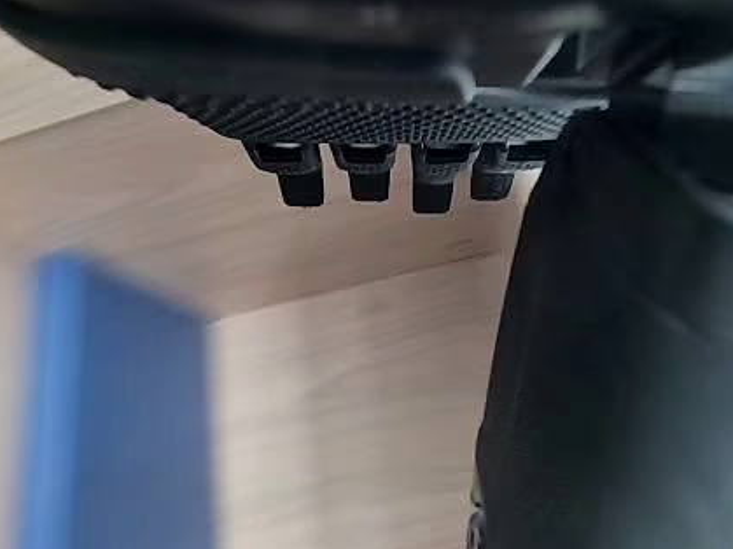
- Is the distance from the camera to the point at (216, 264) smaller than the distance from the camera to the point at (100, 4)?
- No
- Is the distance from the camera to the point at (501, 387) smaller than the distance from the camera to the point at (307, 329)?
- Yes
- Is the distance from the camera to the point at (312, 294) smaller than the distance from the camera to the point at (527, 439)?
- No
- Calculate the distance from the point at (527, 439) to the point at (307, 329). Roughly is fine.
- 463 millimeters
